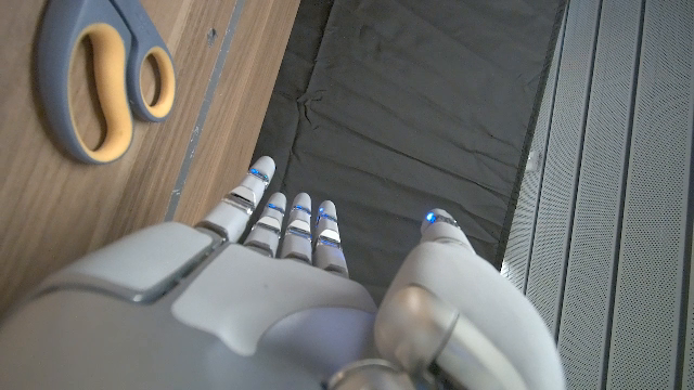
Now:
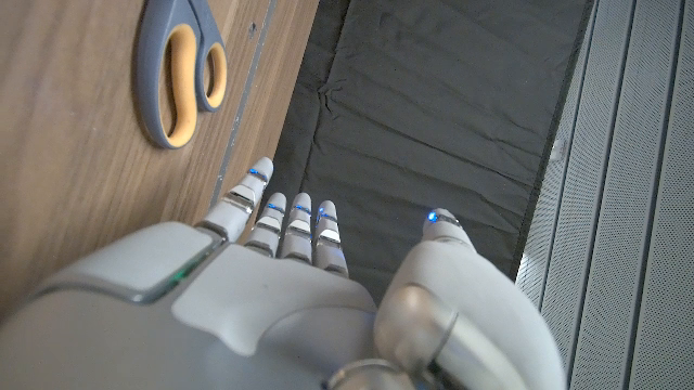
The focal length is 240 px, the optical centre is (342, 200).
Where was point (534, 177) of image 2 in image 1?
[511, 187]
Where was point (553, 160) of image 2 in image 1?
[529, 171]
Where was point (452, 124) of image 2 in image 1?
[432, 135]
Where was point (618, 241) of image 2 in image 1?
[591, 248]
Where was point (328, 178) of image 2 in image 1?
[307, 189]
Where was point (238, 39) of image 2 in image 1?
[193, 45]
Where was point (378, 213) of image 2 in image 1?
[359, 225]
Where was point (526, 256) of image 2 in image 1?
[506, 264]
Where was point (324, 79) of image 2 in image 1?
[304, 89]
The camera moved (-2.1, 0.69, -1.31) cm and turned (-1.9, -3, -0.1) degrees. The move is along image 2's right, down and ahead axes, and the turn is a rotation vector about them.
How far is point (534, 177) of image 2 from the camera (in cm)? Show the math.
Match in image 1: (511, 187)
Lens distortion: small
Without the rotation = (511, 187) rotated by (1.9, 3, 0.1) degrees = (531, 179)
Disparity in x = 531 - 534 = -3 px, too small to triangulate
Depth by eye ≈ 81.5 cm
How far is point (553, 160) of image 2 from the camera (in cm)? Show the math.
Match in image 1: (529, 171)
Lens distortion: small
Without the rotation = (529, 171) rotated by (1.9, 3, 0.1) degrees = (551, 162)
Disparity in x = 551 - 553 = -2 px, too small to triangulate
Depth by eye ≈ 157.3 cm
